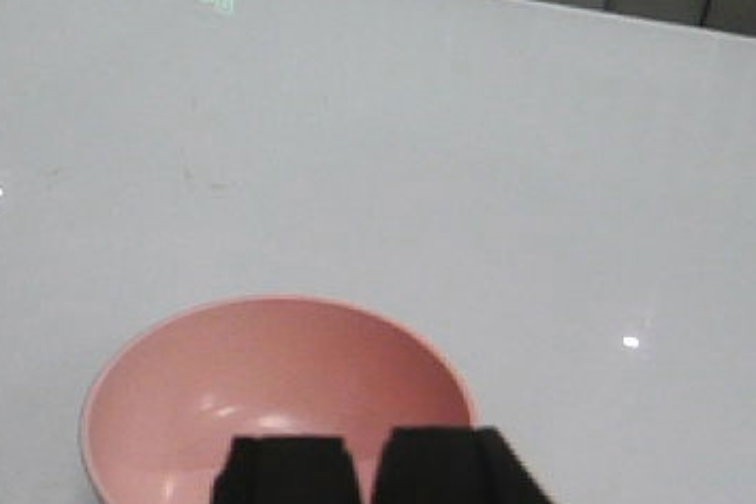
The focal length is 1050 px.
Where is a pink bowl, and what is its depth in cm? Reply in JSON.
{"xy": [265, 366], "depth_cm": 41.2}
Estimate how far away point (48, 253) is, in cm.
52.9
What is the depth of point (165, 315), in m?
0.496
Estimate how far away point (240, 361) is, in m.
0.408
